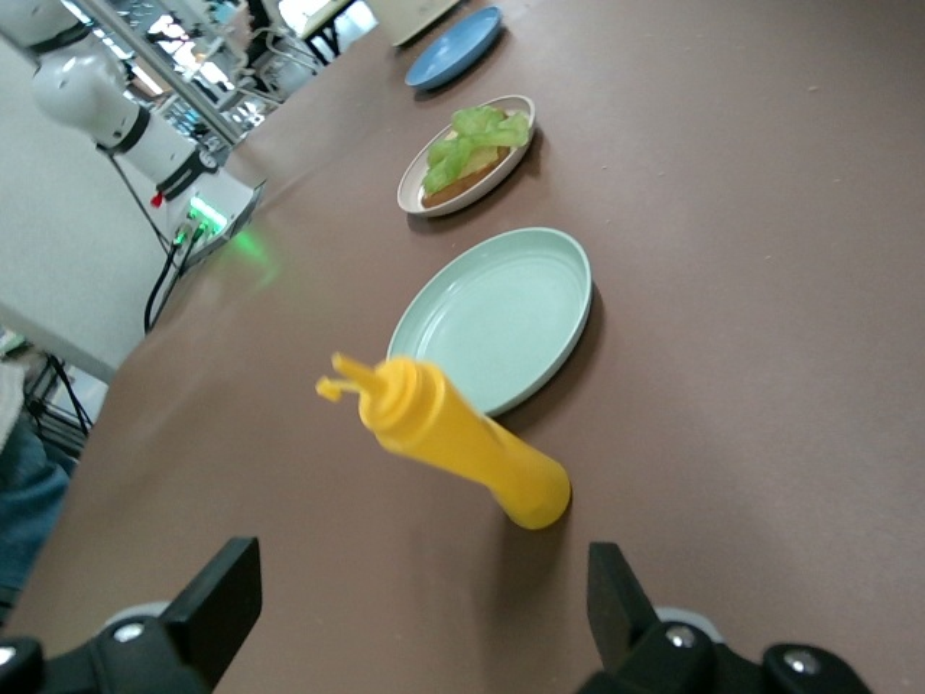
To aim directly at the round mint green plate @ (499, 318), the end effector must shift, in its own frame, up.
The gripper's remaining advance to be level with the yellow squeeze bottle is 10.1 cm.
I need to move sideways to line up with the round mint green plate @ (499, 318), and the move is 4.2 cm right.
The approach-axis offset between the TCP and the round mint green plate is 32.3 cm.
